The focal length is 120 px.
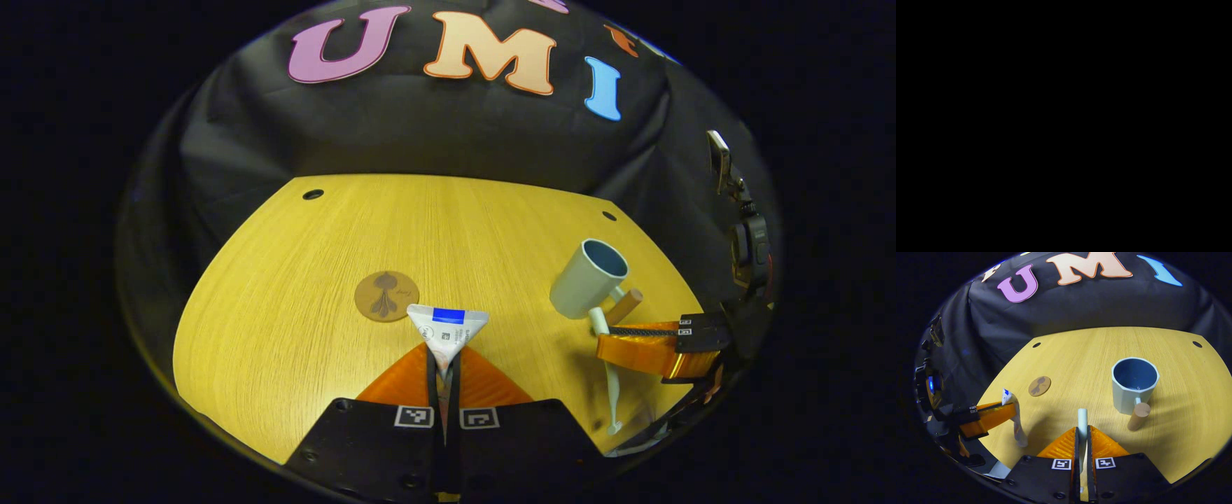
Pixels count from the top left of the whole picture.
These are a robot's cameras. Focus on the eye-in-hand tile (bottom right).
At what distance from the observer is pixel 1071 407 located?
26.2cm

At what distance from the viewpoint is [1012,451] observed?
220mm

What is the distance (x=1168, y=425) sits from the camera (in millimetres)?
129

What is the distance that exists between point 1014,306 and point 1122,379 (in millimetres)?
718

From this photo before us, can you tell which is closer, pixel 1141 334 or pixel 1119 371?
pixel 1119 371

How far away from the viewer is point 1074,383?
0.316 m

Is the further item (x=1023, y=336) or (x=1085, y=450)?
(x=1023, y=336)

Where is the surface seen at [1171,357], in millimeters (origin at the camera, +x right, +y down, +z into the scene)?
(345, -81, 229)

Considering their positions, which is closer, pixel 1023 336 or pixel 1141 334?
pixel 1141 334

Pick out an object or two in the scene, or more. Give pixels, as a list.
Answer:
- tabletop (1190, 409)

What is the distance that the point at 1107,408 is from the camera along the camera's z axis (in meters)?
0.225

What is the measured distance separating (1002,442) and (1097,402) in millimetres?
317

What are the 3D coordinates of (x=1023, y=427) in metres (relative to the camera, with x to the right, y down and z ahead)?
(-0.119, 0.151, 0.267)

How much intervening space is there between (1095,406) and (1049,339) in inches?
21.84

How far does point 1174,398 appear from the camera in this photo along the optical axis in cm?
15.7

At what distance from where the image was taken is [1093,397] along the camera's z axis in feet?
0.857

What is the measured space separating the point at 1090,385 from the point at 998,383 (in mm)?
469

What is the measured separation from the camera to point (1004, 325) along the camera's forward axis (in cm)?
59.1
